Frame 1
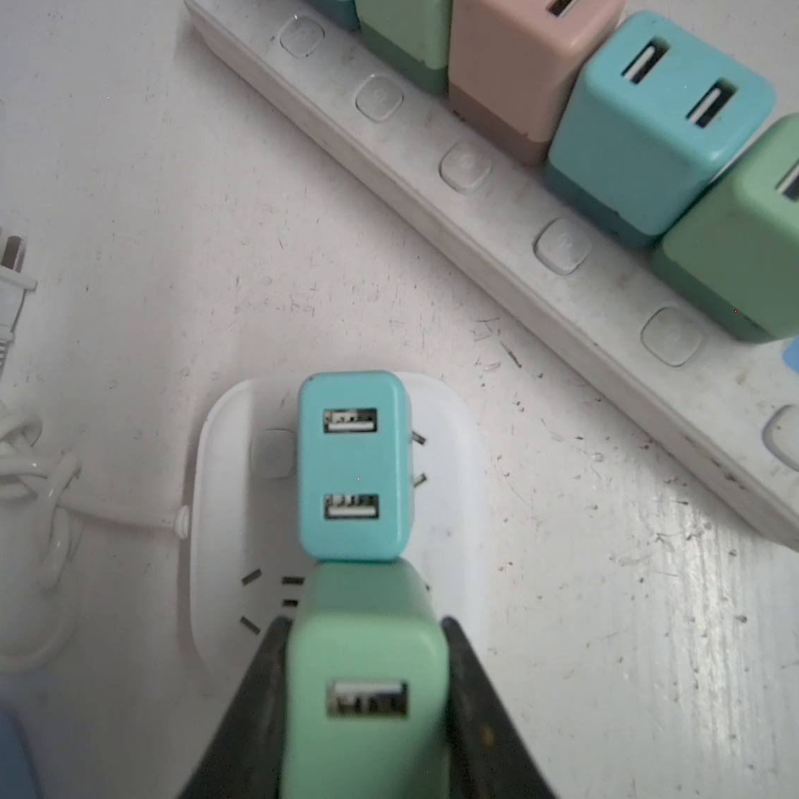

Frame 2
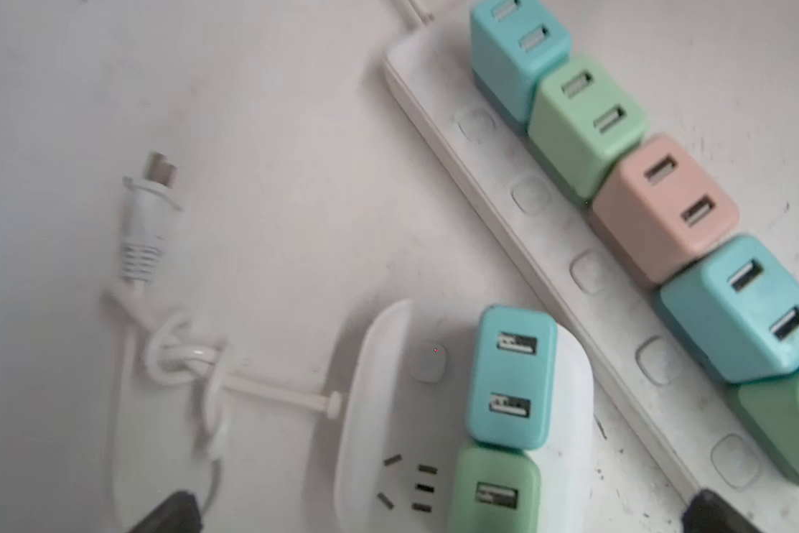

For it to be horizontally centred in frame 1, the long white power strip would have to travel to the left.
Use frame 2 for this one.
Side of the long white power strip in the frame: right.
